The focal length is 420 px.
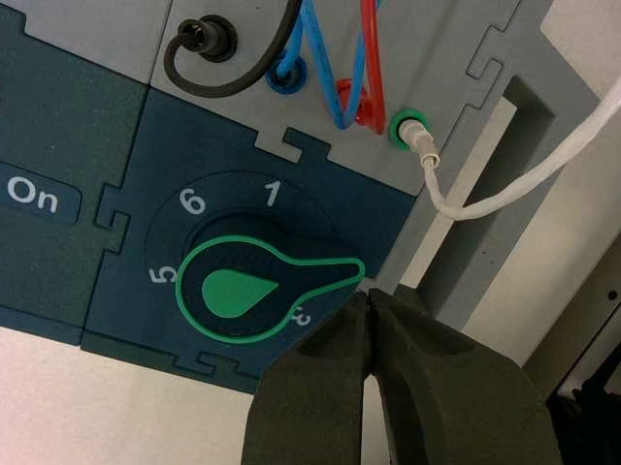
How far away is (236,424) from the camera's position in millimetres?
311

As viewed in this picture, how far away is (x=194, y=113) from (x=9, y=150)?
0.205 ft

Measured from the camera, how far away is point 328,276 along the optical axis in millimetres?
145

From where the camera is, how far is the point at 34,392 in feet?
0.96

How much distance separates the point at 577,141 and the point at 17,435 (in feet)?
1.25

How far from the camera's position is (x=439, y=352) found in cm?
8.8

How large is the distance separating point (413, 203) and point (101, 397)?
26.2 cm

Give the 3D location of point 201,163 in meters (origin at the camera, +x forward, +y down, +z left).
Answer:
(0.149, -0.024, 0.037)

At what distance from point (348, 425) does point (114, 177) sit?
0.399 ft

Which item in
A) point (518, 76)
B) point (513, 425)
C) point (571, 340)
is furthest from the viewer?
point (571, 340)

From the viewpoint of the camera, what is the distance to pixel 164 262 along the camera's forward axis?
0.16 m

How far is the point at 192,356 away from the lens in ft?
0.59

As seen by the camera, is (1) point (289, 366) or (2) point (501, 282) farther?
(2) point (501, 282)

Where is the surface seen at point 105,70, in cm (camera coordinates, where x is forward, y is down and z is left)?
(13.7, -5.1, 6.5)

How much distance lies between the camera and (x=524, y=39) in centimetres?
13.5

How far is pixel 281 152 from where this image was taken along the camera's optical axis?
14.8 centimetres

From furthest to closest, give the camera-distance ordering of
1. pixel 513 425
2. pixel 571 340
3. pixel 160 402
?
pixel 571 340 > pixel 160 402 > pixel 513 425

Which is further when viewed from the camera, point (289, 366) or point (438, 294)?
point (438, 294)

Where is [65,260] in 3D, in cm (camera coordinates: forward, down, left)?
(16.1, 1.0, 9.0)

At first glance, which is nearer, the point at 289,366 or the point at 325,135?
the point at 289,366

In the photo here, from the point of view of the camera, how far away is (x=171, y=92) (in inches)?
5.51

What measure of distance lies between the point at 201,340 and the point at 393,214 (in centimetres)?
9.4

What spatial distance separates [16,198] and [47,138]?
0.03 metres
